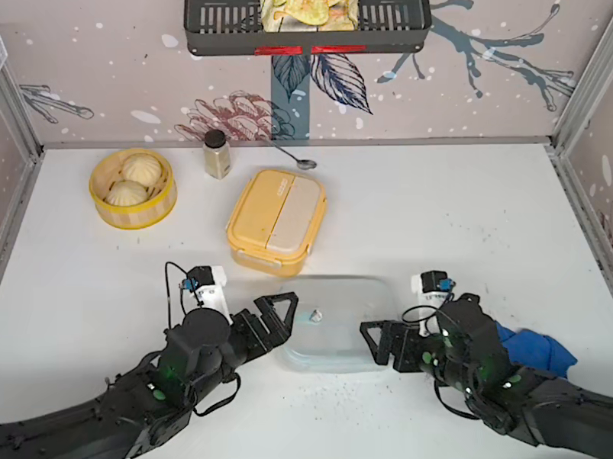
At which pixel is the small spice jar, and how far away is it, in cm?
(216, 149), 111.0 cm
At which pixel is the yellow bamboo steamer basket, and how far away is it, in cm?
(130, 188), 108.0 cm
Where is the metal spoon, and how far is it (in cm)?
(304, 163), 118.2 cm
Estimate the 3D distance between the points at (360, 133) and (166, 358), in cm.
77.6
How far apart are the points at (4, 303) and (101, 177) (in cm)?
29.9
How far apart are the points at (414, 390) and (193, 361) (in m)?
0.42
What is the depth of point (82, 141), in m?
1.28
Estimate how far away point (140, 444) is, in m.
0.59
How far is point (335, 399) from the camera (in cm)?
87.7
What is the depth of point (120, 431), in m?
0.56
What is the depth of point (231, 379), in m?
0.72
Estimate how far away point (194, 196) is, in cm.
117.5
